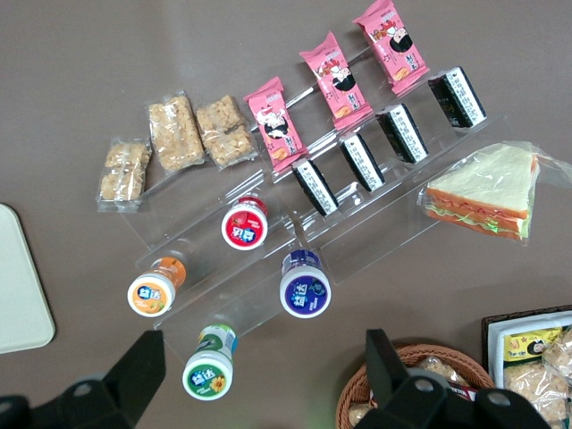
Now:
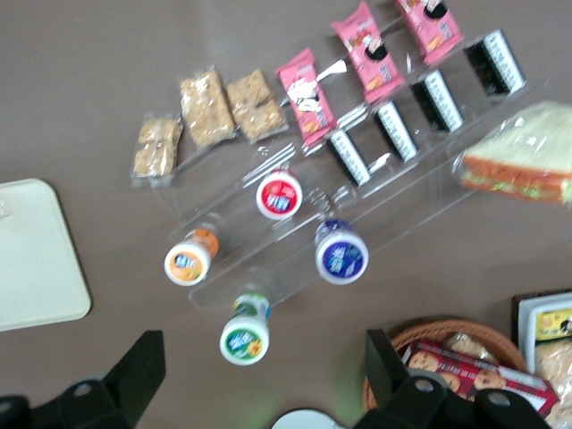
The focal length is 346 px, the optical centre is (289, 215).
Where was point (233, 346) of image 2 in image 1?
[196, 381]
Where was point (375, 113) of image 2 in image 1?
[342, 144]
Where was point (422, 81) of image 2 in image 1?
[387, 113]
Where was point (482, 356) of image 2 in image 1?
[453, 378]
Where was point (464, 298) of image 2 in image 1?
[435, 321]
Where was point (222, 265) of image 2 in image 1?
[193, 291]
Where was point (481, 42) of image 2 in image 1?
[444, 76]
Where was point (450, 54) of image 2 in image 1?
[417, 84]
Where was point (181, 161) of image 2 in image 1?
[150, 186]
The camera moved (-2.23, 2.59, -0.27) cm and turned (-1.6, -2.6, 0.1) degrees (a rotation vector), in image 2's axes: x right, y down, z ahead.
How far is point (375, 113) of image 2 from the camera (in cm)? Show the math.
Match in image 1: (342, 144)
Lens distortion: small
Corrected for the turn = (342, 144) rotated by (1.6, 2.6, -0.1) degrees = (358, 133)
Shift in y = 133 − 113 = 20 px
Pixels from centre = 133 − 215 = -82 px
Depth = (focal length × move down − pixels from centre × move ahead) / shift = (346 × 2.59 − (-82) × (-0.27)) / 20 = (896.14 − 22.14) / 20 = 874 / 20 = 43.7 cm
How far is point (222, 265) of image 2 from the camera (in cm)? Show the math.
Match in image 1: (193, 291)
Lens distortion: small
Corrected for the turn = (193, 291) rotated by (1.6, 2.6, -0.1) degrees = (210, 280)
Shift in y = 280 − 265 = 15 px
Pixels from centre = 280 − 215 = 65 px
Depth = (focal length × move down − pixels from centre × move ahead) / shift = (346 × 2.59 − 65 × (-0.27)) / 15 = (896.14 − (-17.55)) / 15 = 913.69 / 15 = 60.9 cm
